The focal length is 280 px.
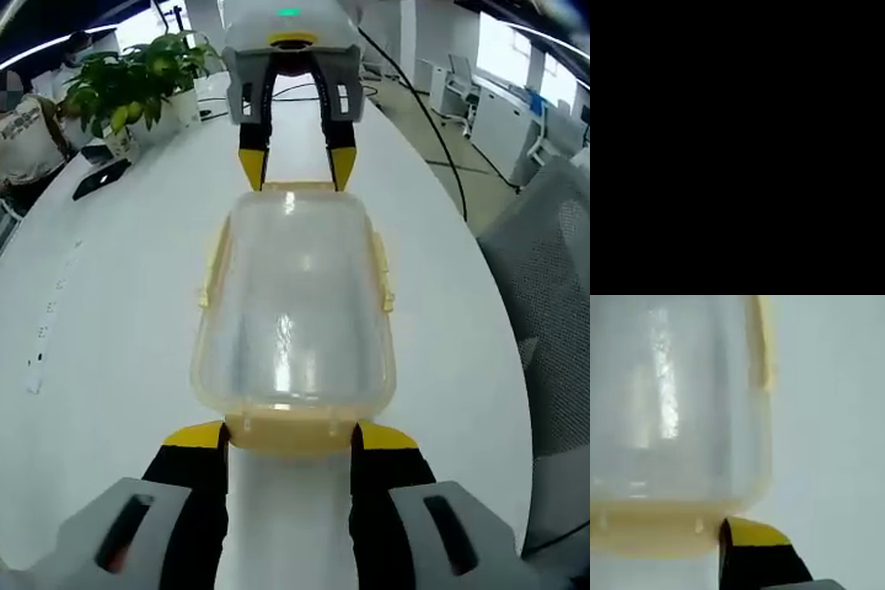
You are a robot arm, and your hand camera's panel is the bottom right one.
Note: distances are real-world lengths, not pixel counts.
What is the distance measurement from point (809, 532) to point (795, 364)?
13.8cm

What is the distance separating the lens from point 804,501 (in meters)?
0.225

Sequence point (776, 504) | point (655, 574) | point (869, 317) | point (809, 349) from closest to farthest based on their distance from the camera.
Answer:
point (655, 574)
point (776, 504)
point (809, 349)
point (869, 317)

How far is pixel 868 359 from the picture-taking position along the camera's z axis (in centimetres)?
26.6

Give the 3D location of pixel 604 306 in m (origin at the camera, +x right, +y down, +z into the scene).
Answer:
(-0.089, -0.094, 0.165)

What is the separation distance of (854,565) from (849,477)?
0.086m

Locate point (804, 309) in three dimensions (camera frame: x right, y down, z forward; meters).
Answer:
(0.070, -0.119, 0.245)

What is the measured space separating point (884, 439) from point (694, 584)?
8.40 inches

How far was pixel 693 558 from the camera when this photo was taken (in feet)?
0.635

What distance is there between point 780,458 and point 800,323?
0.395ft

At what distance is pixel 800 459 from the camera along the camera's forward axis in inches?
8.92

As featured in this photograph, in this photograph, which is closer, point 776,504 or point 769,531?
point 769,531

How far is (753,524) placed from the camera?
11.1 cm

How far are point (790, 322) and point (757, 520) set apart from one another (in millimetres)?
166

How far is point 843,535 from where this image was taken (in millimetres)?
238

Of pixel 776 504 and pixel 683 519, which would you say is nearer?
pixel 683 519

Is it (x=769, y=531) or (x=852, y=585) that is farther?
(x=852, y=585)

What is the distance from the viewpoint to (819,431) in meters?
0.235

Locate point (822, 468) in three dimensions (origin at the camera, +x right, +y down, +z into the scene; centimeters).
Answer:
(7.2, 2.3, 23.3)

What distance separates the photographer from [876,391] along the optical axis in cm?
26.4

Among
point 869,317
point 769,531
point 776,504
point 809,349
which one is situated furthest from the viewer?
point 869,317

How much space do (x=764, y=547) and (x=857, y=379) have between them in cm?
21.4

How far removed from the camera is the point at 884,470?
25.9cm
